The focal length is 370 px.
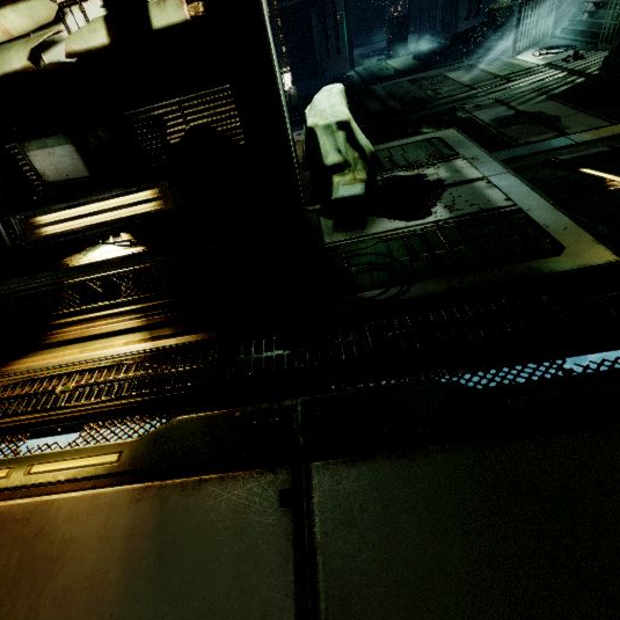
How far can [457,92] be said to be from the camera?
356 inches

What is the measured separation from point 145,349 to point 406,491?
2.19 metres

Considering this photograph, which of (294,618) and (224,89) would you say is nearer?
(294,618)

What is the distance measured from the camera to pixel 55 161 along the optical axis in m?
3.65

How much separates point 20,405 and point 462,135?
574 cm

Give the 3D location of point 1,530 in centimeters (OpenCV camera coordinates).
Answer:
(-175, 125, 194)

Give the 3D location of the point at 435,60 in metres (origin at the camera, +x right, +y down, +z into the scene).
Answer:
(3.79, -7.60, 12.13)

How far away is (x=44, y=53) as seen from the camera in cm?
405

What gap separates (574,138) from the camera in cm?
596

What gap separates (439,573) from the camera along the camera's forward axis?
4.89 feet

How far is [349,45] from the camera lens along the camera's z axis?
13760 mm

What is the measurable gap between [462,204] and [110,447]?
11.9 feet

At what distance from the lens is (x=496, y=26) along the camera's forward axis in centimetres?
1221

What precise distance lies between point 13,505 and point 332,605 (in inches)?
76.7

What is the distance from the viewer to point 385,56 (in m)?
15.2

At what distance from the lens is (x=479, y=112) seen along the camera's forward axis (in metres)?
7.66

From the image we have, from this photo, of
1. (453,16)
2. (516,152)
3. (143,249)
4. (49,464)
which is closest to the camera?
(49,464)

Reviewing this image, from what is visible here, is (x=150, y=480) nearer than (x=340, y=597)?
No

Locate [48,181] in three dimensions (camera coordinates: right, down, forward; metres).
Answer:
(-2.75, -1.33, 3.82)

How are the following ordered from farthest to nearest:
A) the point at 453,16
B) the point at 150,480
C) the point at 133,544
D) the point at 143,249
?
the point at 453,16 → the point at 143,249 → the point at 150,480 → the point at 133,544

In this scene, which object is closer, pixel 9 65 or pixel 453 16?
pixel 9 65

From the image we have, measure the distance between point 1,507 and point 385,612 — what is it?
2.24 meters

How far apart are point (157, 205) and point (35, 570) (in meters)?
3.10
